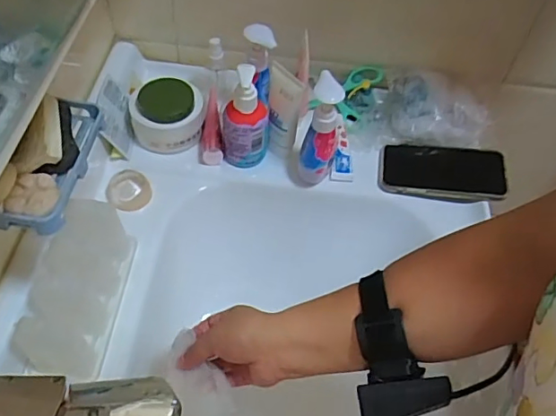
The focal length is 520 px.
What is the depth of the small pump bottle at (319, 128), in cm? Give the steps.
Opposite edges: (331, 73), (306, 185)
Physical size: about 13.2 cm
Apparent size = sqrt((331 - 306)^2 + (185 - 73)^2) = 115 px
Distance = focal length * physical size / apparent size = 520 * 13.2 / 115 = 59.7 cm
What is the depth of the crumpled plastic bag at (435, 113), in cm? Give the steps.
Opposite edges: (367, 116), (488, 122)
Physical size: about 16.1 cm
Apparent size = sqrt((488 - 367)^2 + (122 - 116)^2) = 121 px
Distance = focal length * physical size / apparent size = 520 * 16.1 / 121 = 69.2 cm
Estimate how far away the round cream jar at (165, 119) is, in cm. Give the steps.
Opposite edges: (128, 110), (206, 110)
Physical size: about 9.8 cm
Apparent size = 206 - 128 = 78 px
Distance = focal length * physical size / apparent size = 520 * 9.8 / 78 = 65.3 cm
